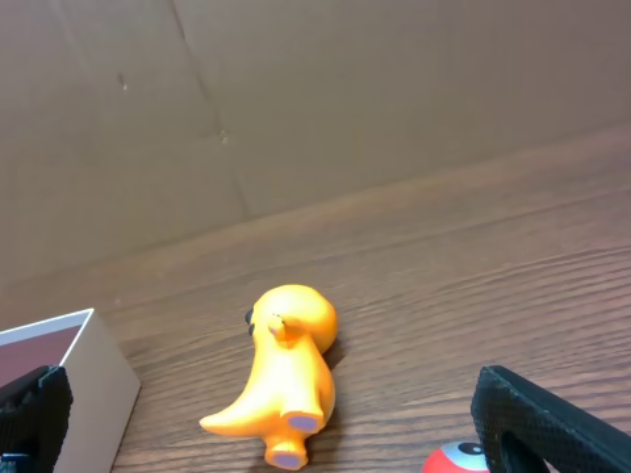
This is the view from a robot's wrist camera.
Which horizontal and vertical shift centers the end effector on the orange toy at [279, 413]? right 0.8 centimetres, down 13.3 centimetres
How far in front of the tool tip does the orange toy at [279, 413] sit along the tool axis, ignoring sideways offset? around 11.7 centimetres
